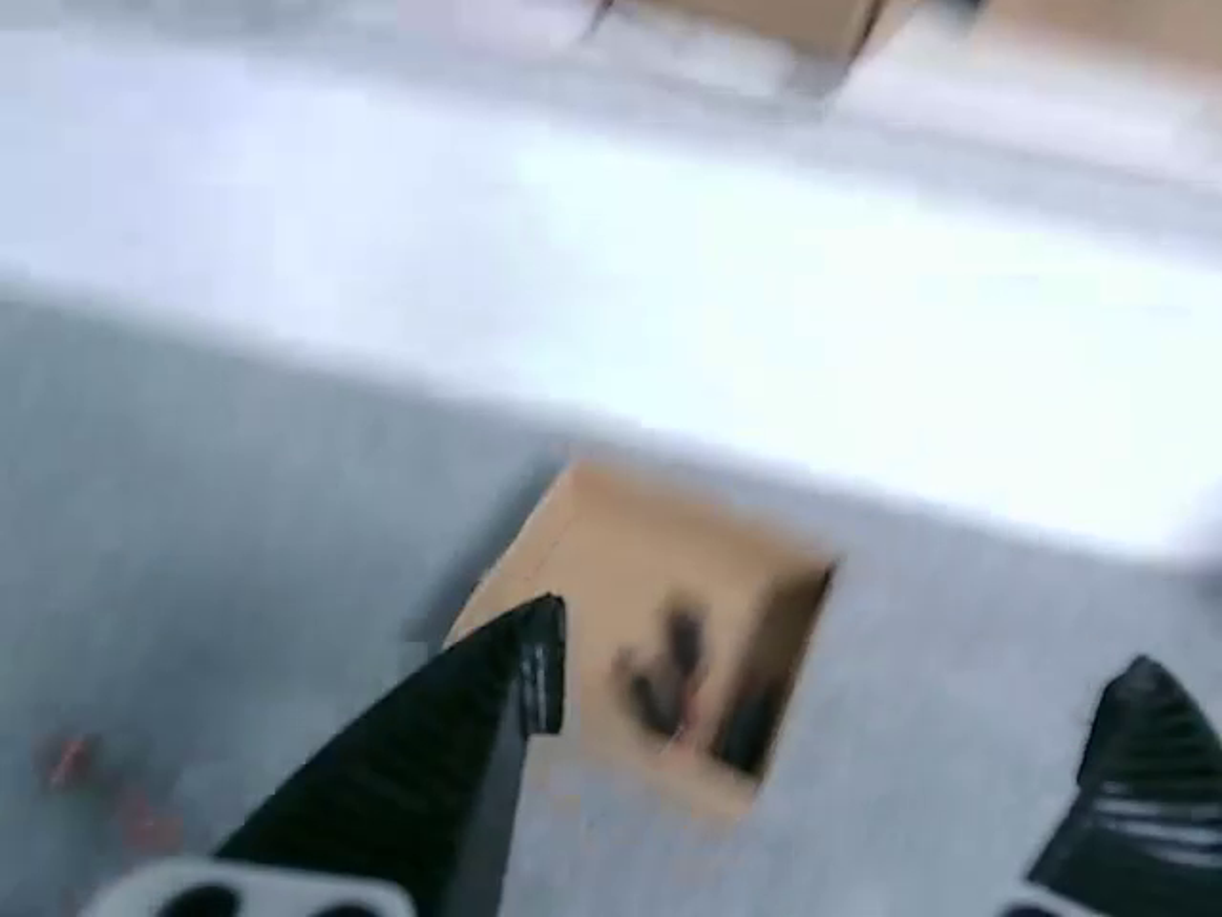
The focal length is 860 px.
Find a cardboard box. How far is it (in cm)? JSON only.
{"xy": [621, 545], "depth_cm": 50.1}
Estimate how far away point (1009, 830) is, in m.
0.414
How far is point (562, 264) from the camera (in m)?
0.499
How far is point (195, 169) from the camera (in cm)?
51.3
